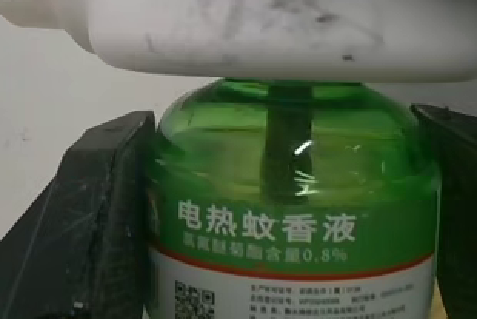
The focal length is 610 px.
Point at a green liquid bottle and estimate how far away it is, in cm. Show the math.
Location: (283, 239)
Edges: (146, 231), (437, 238)
Size in pixels = sqrt((437 - 146)^2 + (238 - 231)^2) = 291 px
Real size ≈ 3.6 cm
Depth = focal length * real size / size in pixels = 610 * 3.6 / 291 = 7.5 cm
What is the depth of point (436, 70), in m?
0.076
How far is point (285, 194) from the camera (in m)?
0.069
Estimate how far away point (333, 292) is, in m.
0.070
